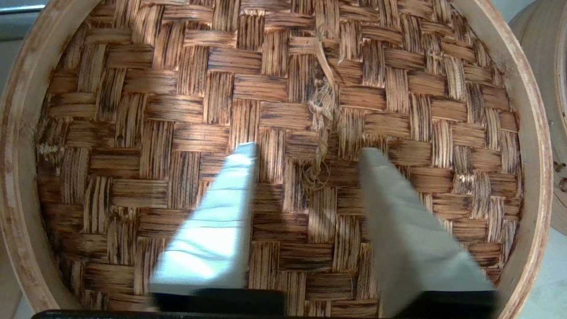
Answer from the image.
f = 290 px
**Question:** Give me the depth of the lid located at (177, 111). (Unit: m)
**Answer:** 0.133 m

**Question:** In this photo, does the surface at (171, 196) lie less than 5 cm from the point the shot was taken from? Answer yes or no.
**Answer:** No

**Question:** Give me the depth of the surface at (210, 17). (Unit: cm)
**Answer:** 14.6 cm

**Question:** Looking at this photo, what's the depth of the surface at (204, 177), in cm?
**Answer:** 13.1 cm

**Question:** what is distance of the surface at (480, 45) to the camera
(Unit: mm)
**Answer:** 171 mm

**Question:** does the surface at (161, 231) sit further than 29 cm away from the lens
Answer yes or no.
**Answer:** No

